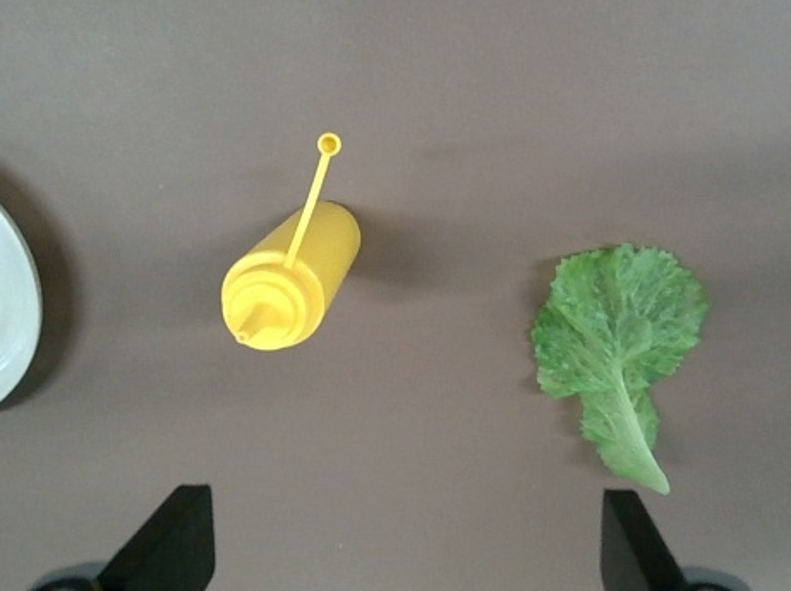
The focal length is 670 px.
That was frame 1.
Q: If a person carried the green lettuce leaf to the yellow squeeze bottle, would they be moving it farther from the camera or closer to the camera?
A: closer
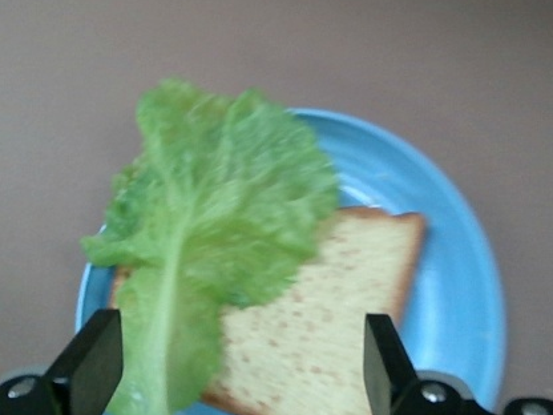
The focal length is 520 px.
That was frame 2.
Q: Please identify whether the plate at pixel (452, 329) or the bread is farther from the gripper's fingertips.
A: plate
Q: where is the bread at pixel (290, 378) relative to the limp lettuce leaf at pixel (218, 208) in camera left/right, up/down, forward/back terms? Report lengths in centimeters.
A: right by 3.3, down by 7.5 and back by 1.0
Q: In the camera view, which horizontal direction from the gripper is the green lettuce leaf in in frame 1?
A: right
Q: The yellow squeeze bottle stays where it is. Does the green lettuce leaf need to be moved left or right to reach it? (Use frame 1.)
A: left
